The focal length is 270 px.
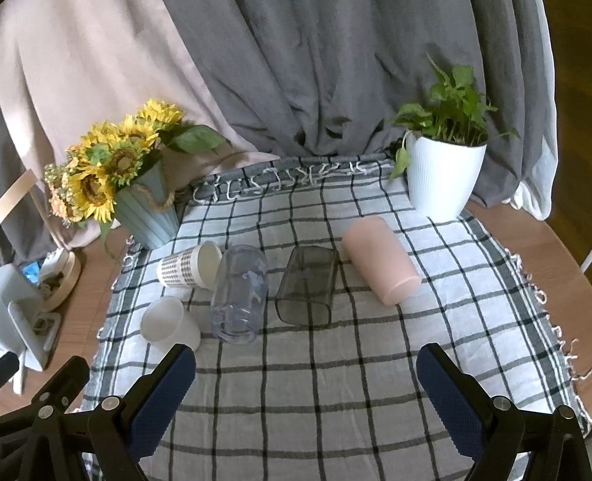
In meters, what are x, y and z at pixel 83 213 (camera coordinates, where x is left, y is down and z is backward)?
(0.331, -0.053, -0.323)

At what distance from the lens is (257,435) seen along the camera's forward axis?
9.10 inches

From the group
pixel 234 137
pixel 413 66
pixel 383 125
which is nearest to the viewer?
pixel 413 66

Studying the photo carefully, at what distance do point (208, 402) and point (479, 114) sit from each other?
1.716ft

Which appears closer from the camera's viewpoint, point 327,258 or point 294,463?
point 294,463

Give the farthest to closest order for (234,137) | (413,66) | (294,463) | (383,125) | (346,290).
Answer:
(234,137) → (383,125) → (413,66) → (346,290) → (294,463)

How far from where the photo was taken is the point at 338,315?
330 mm

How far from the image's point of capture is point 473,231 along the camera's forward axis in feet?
1.30

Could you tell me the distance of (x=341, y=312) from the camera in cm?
33.2

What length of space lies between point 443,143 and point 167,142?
459 mm

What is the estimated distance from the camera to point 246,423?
24.3 cm

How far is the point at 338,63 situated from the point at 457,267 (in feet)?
1.23

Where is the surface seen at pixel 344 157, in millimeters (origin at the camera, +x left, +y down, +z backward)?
(-101, -176, -548)

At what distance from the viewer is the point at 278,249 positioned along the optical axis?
434 millimetres

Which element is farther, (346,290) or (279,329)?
(346,290)

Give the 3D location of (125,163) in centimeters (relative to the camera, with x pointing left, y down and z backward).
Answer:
(24.8, -11.9, -32.7)

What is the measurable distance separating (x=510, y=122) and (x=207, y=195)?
0.62m

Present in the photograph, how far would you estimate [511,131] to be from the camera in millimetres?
330

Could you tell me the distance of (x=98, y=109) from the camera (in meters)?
0.40

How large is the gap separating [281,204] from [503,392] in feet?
1.59

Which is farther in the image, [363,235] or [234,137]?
[234,137]

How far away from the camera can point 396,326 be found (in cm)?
30.4

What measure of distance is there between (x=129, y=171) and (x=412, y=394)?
0.46 metres
